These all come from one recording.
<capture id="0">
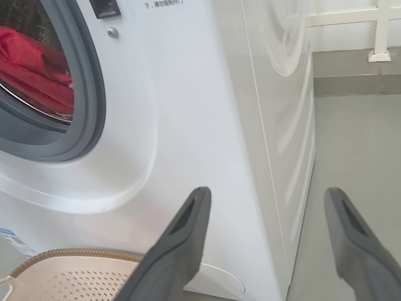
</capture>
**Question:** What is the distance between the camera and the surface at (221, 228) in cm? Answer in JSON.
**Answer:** {"answer_cm": 31.6}

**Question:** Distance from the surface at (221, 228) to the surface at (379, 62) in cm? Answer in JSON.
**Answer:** {"answer_cm": 82.0}

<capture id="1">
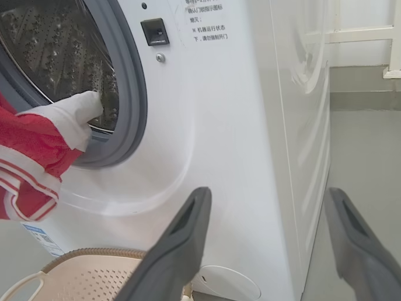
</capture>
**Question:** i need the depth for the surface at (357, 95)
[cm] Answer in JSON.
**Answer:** {"answer_cm": 83.2}

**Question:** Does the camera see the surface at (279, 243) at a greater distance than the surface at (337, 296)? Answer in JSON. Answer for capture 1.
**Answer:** {"answer": false}

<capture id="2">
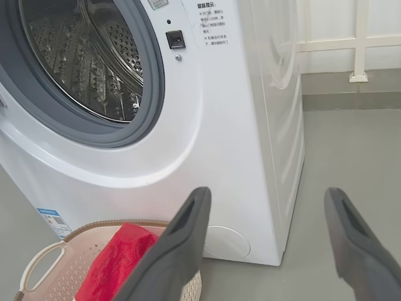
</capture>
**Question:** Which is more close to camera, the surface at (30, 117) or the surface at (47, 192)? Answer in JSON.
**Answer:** {"answer": "surface at (30, 117)"}

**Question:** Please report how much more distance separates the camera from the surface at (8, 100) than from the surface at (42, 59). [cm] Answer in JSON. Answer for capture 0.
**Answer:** {"answer_cm": 6.1}

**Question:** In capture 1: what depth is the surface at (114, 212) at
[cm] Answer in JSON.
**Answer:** {"answer_cm": 45.1}

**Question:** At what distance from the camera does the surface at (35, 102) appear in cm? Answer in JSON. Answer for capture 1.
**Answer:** {"answer_cm": 48.8}

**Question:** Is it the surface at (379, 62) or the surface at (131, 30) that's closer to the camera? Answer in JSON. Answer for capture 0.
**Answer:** {"answer": "surface at (131, 30)"}

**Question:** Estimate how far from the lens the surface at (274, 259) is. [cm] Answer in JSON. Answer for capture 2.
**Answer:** {"answer_cm": 50.7}

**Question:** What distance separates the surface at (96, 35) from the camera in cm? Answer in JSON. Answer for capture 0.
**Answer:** {"answer_cm": 25.0}

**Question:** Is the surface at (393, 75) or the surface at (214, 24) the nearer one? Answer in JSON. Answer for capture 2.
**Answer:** {"answer": "surface at (214, 24)"}

